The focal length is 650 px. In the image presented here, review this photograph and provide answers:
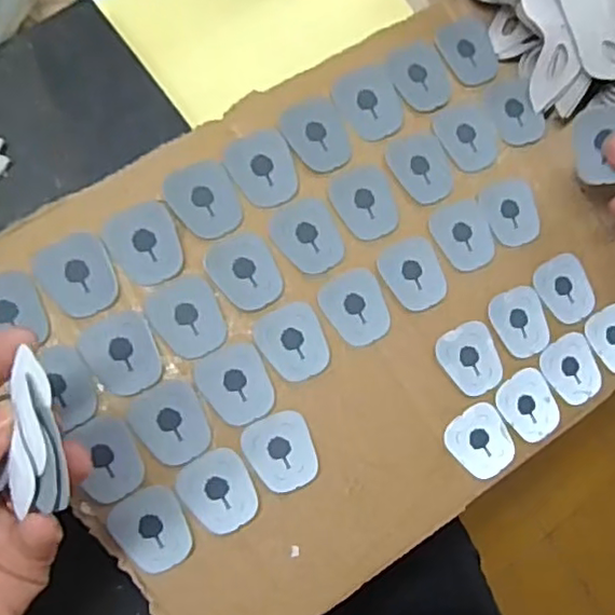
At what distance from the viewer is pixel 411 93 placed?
0.387 metres

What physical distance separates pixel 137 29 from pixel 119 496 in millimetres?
248

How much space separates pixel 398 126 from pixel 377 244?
0.068m

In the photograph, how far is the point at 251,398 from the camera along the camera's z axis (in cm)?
32.9

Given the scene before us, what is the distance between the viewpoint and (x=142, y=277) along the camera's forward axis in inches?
13.26

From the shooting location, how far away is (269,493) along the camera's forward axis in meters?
0.318

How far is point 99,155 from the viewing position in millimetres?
364

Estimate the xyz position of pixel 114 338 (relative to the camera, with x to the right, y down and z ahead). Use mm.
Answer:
(-92, 17, 329)

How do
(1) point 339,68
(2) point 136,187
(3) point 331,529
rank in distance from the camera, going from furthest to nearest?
(1) point 339,68
(2) point 136,187
(3) point 331,529

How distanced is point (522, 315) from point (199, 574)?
223 millimetres

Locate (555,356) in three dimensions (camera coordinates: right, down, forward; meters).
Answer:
(0.143, 0.029, 0.364)

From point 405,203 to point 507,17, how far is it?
0.139 m

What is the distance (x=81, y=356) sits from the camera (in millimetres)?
325

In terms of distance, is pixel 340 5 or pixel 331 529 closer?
pixel 331 529

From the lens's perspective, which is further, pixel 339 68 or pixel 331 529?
pixel 339 68

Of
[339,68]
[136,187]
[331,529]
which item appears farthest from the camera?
[339,68]

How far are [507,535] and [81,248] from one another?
39.99 inches

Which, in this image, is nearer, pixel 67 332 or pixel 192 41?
pixel 67 332

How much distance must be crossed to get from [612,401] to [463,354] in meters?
0.920

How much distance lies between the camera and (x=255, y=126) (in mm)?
369

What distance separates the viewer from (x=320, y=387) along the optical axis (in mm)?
337

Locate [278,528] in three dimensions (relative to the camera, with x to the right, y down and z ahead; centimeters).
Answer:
(-1.4, 11.1, 31.7)

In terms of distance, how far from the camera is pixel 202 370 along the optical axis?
0.330m
